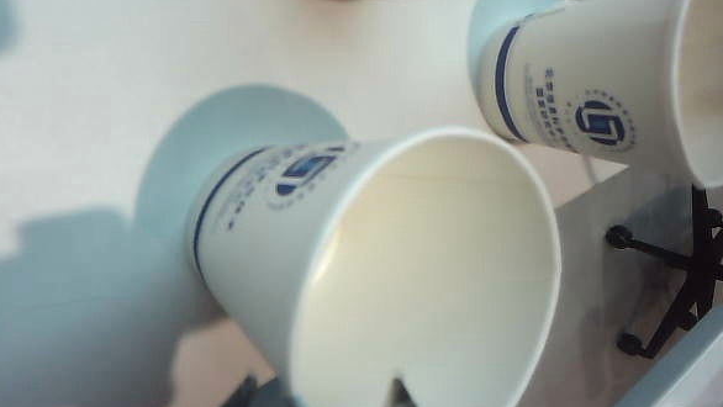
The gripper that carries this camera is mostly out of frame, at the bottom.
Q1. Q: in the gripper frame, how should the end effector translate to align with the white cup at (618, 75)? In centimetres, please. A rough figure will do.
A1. The move is 8 centimetres to the right and 2 centimetres up.

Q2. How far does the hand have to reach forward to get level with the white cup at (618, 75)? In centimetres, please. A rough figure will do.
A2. 11 centimetres or so.

